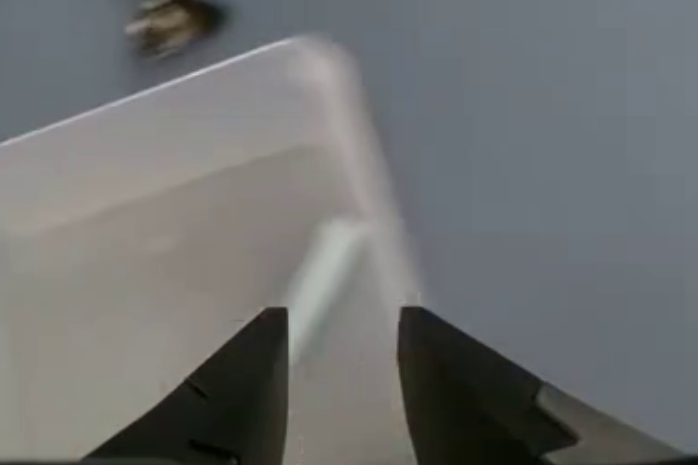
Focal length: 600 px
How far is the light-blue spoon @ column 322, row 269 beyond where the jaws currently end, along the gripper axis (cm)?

12.8 cm ahead.

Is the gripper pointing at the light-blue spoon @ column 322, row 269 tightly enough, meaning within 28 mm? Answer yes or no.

No

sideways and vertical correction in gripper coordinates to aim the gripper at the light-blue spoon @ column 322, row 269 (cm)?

Go 0.3 cm left and 4.0 cm down.

